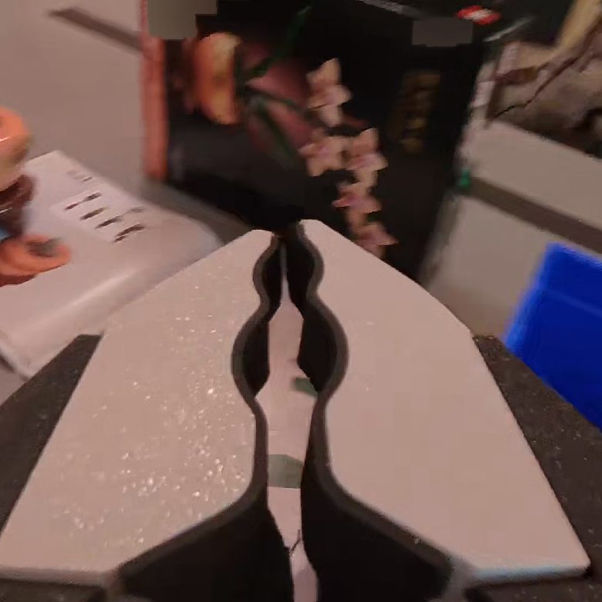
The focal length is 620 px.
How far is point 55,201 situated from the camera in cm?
48.8

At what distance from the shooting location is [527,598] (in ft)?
0.205

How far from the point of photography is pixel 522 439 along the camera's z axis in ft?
0.259

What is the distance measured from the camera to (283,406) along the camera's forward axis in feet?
1.198

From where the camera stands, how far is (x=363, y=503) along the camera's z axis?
0.232 ft

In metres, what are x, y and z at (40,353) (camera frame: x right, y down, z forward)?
(-0.156, 0.030, 0.368)

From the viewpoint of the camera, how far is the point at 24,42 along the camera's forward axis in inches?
28.55

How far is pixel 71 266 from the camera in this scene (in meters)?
0.429

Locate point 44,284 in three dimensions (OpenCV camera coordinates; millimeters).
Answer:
(-172, -12, 411)

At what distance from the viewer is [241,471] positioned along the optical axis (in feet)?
0.243

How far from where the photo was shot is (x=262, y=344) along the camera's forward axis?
9.9 cm
